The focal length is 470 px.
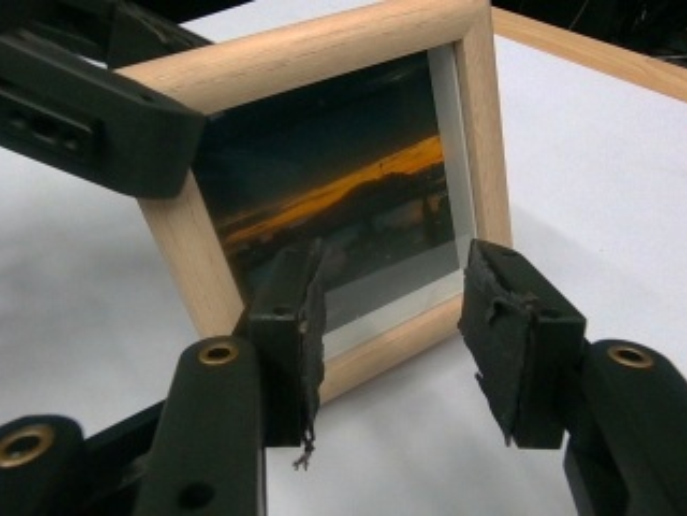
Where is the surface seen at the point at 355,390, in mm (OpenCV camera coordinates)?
(5, 51, 180)

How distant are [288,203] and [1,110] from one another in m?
0.069

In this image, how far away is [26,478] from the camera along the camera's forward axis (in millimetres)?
50

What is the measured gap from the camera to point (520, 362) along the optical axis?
0.075 meters

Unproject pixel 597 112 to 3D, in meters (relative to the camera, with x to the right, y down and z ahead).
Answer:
(0.168, -0.096, 0.305)

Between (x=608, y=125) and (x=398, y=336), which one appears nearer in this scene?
(x=398, y=336)

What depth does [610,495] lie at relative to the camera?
0.208 feet

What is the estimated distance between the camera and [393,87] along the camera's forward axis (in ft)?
0.471

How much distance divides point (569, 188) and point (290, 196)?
18.5 centimetres

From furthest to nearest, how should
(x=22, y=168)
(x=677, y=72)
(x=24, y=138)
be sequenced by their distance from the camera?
1. (x=677, y=72)
2. (x=22, y=168)
3. (x=24, y=138)

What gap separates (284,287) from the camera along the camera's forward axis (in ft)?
0.263

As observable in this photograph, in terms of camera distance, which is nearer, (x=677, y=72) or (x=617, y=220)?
(x=617, y=220)

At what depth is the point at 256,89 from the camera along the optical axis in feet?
0.399

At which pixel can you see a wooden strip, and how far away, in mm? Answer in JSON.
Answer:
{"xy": [668, 80], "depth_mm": 370}

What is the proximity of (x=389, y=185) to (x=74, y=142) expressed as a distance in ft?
0.300

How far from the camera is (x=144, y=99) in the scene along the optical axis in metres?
0.095

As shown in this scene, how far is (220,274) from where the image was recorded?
0.126 meters

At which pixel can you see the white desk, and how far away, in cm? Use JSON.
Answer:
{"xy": [668, 224], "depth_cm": 23.2}

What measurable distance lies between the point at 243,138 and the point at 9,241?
19.1cm
